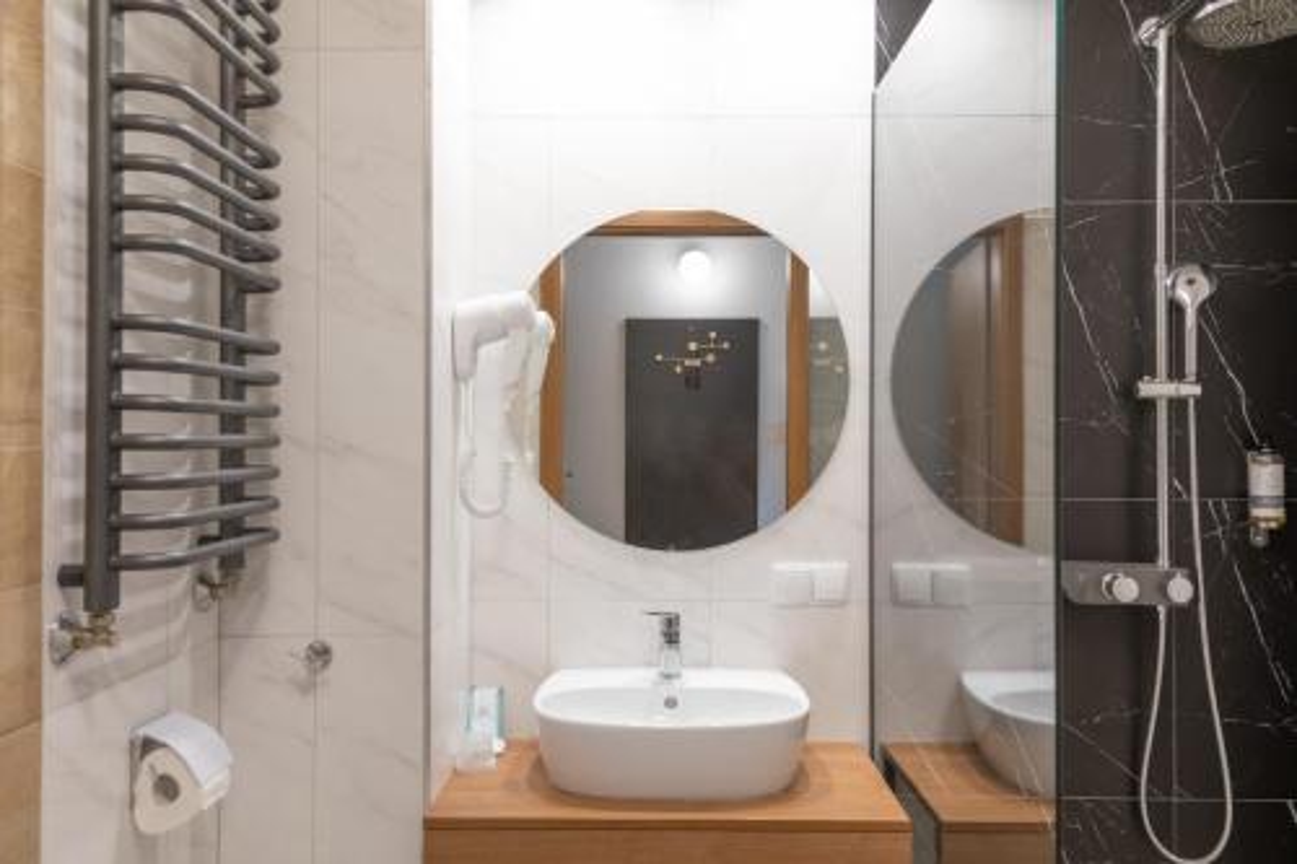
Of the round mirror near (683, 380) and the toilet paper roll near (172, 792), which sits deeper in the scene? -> round mirror
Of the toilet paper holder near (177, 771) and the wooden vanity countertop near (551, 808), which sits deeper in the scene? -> wooden vanity countertop
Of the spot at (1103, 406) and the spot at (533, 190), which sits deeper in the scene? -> spot at (533, 190)
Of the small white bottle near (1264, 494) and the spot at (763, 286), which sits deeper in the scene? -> spot at (763, 286)
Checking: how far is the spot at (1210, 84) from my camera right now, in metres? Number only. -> 2.20
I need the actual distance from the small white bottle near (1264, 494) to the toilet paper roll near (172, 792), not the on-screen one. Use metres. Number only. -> 1.62
